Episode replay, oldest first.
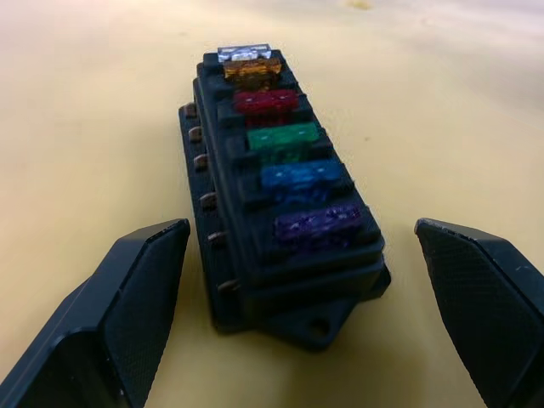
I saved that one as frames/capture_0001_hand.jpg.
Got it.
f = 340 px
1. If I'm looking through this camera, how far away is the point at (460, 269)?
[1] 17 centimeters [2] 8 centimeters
2
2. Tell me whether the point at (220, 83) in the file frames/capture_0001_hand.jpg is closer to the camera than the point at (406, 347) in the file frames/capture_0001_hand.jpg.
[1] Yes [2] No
2
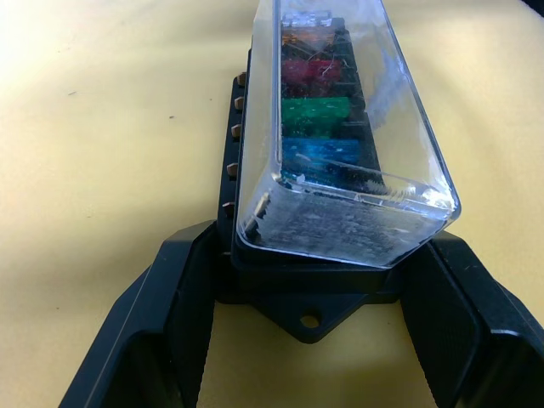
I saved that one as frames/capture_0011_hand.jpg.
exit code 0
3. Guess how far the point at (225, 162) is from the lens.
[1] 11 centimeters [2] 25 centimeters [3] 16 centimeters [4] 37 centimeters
1
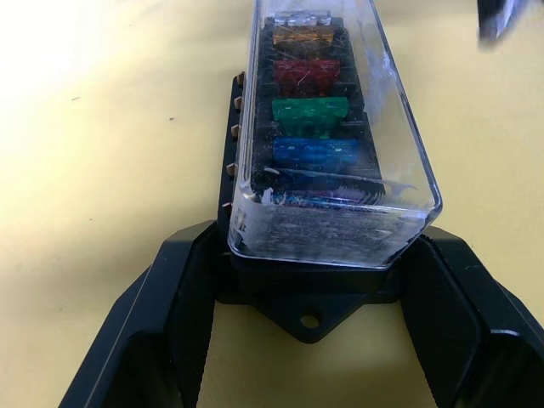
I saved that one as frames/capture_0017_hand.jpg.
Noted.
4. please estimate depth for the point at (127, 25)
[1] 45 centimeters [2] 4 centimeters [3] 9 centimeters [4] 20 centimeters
4
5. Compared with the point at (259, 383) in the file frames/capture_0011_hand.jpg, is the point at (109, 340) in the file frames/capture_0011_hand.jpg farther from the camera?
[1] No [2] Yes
1
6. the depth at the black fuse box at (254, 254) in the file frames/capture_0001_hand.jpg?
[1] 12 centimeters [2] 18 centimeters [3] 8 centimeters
3
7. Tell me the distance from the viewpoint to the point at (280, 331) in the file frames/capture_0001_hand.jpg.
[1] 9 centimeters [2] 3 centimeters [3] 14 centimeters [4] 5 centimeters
1
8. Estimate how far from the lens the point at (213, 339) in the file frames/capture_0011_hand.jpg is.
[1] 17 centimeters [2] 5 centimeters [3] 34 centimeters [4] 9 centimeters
4
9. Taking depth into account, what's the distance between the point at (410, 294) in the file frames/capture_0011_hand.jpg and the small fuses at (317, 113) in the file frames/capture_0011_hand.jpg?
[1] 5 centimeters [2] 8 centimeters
1
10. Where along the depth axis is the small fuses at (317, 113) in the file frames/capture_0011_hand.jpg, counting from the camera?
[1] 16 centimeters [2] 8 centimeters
2
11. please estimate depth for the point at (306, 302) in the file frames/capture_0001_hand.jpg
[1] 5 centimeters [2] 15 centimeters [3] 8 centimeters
3
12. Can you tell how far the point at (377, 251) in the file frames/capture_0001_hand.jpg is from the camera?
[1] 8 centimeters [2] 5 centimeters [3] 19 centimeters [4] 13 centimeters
1
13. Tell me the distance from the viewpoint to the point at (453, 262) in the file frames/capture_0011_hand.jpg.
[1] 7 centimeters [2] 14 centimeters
1
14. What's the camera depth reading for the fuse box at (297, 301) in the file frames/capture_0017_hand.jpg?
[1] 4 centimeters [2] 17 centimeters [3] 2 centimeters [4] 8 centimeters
4
